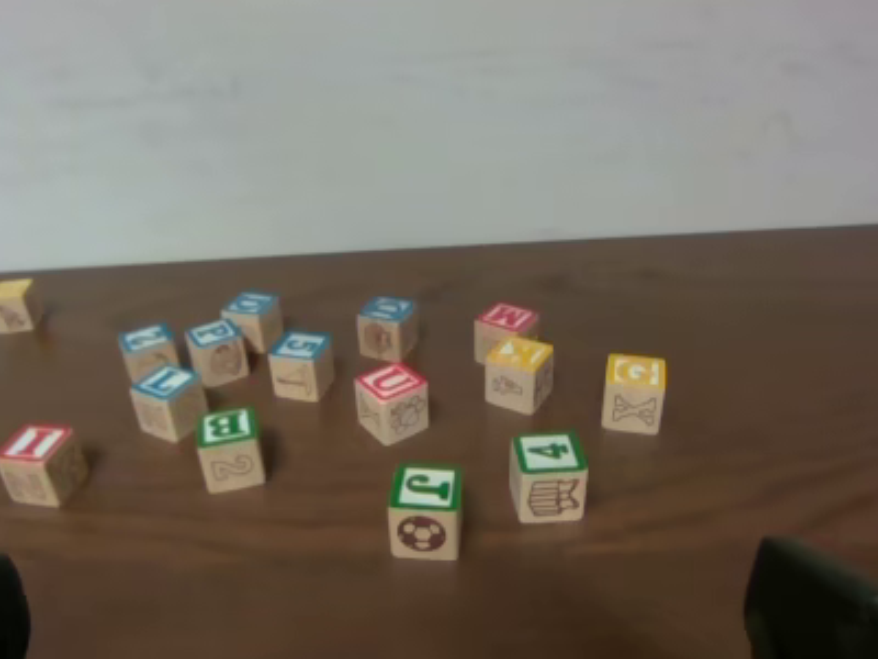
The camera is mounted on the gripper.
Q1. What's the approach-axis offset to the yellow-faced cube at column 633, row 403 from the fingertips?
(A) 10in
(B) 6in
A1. A

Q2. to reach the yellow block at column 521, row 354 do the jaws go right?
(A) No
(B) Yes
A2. B

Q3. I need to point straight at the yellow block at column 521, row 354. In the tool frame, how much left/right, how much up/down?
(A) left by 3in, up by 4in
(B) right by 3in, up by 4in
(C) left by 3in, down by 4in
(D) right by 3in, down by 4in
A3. D

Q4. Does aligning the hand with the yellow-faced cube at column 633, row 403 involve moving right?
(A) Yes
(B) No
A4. A

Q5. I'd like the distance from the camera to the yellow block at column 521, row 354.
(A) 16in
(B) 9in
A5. A

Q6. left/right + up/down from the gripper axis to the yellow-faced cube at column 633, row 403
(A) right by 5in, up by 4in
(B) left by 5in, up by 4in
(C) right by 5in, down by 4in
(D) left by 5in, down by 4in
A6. C

